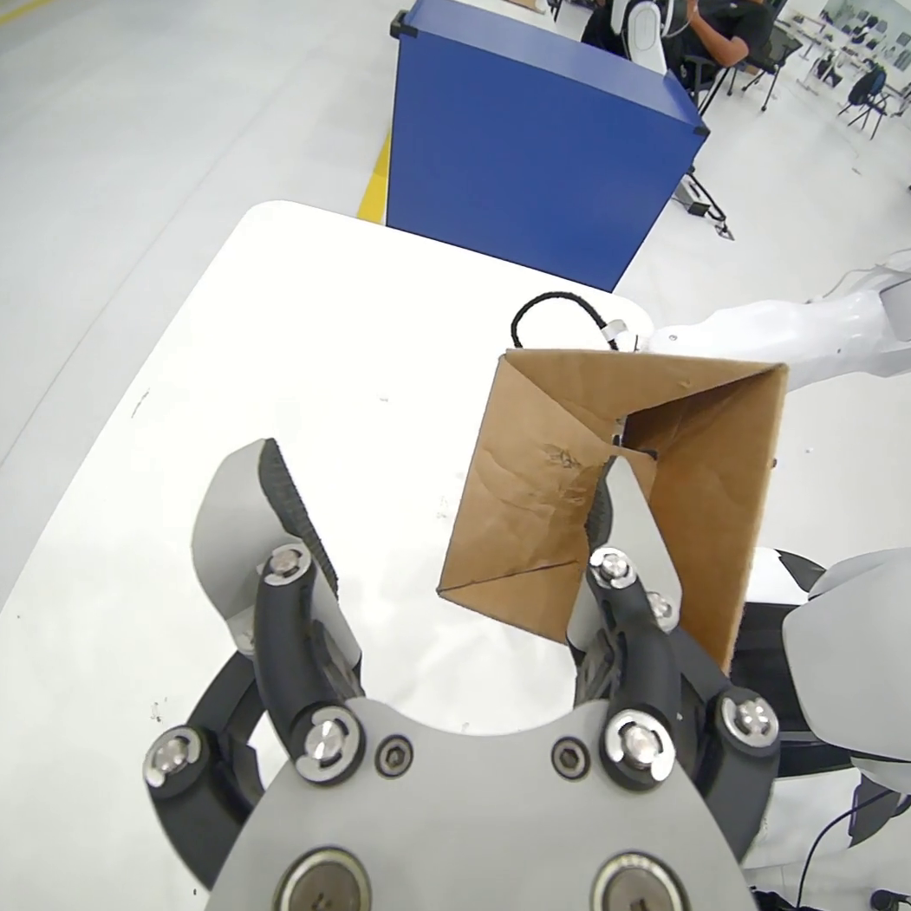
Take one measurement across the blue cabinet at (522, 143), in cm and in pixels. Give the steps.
Actual size ≈ 61.3 cm
Opposite edges: (394, 104), (672, 190)
Apparent size = √((672 - 394)² + (190 - 104)²) = 291 px
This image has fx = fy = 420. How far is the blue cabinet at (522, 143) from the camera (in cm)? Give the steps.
Distance from the camera = focal length × actual size / apparent size = 420 × 61.3 / 291 = 88.5 cm
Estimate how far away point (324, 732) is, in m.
0.06
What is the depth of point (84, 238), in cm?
126.0
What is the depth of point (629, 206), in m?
0.93
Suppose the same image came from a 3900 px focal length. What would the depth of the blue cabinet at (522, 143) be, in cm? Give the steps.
Distance from the camera = focal length × actual size / apparent size = 3900 × 61.3 / 291 = 821.5 cm
